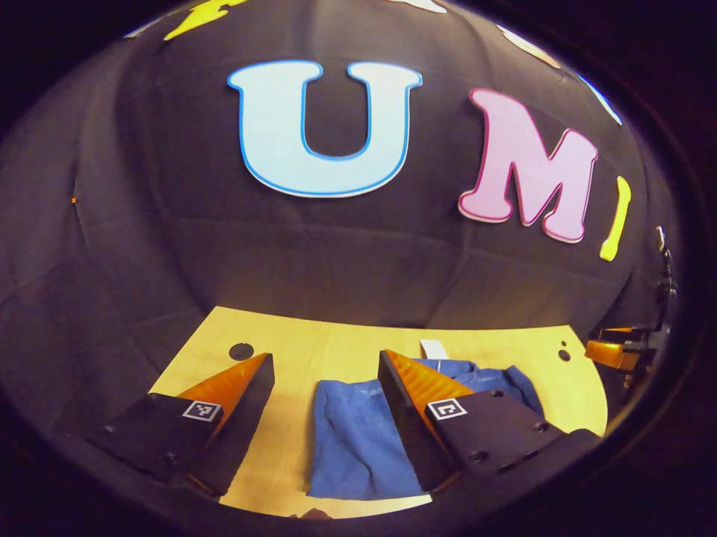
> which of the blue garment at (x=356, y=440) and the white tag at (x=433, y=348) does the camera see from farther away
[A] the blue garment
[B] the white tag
[B]
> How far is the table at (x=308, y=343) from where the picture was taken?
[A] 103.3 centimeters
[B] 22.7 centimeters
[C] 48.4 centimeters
[C]
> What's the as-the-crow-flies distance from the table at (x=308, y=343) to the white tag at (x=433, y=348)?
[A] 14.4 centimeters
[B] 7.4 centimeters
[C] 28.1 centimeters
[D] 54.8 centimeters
[C]
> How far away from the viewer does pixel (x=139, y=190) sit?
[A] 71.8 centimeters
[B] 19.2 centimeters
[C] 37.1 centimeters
[C]
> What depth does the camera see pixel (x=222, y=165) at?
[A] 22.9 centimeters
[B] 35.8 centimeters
[B]
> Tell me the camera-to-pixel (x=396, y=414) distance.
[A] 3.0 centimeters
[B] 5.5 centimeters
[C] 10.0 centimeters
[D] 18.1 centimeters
[C]
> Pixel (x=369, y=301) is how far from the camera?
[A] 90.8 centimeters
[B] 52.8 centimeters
[B]
